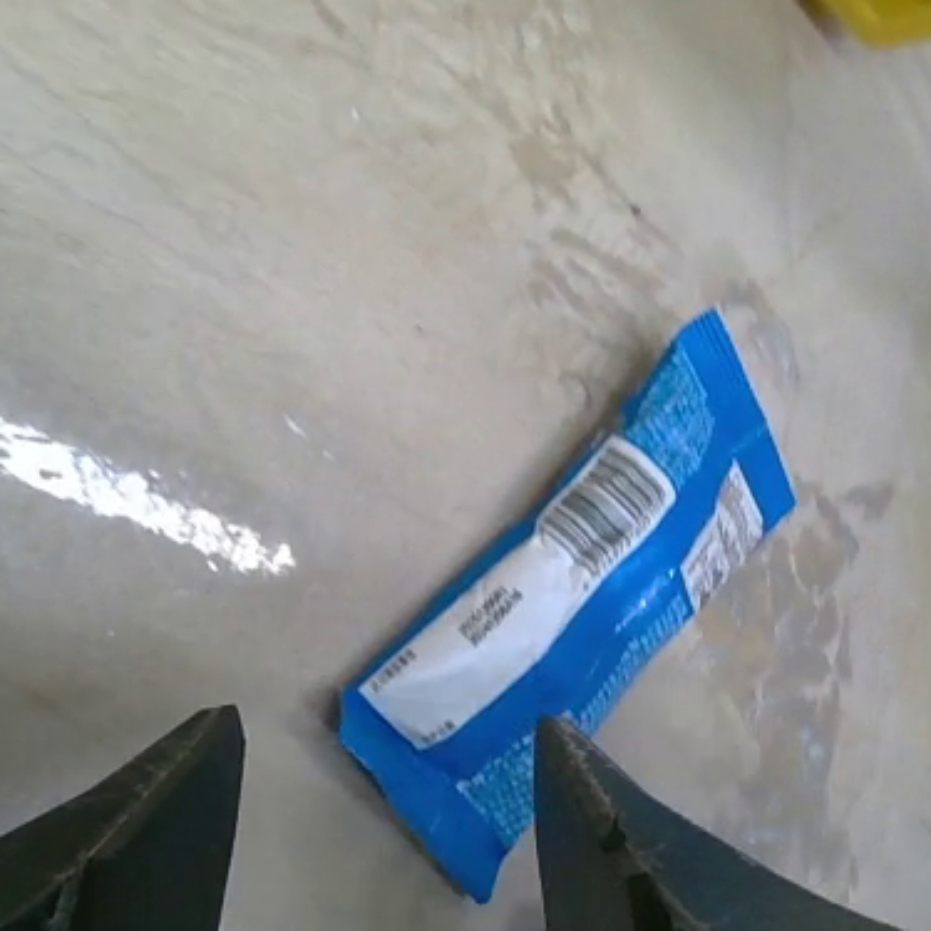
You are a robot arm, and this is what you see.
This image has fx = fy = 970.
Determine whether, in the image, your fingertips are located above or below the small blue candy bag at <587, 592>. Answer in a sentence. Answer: In the image, the fingertips are below the small blue candy bag at <587, 592>.
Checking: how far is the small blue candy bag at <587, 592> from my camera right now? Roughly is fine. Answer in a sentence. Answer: The depth is 21 cm.
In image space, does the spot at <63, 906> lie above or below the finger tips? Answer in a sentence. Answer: In the shot, the spot at <63, 906> is below the finger tips.
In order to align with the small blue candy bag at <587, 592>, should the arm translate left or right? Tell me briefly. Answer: Right, no doubt.
